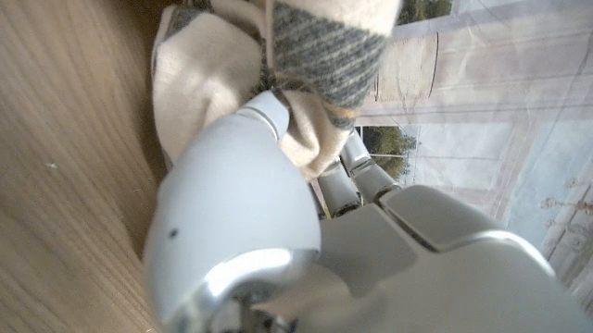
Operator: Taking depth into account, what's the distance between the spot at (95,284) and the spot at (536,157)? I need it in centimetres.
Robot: roughly 72.2 cm
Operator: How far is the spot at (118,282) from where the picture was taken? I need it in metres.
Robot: roughly 0.203 m
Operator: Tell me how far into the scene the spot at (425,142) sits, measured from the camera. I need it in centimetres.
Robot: roughly 48.6 cm
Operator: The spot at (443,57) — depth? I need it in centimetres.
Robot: roughly 40.1 cm
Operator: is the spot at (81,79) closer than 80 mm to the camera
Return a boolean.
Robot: false
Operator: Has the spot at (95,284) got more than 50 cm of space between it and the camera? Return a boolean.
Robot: false
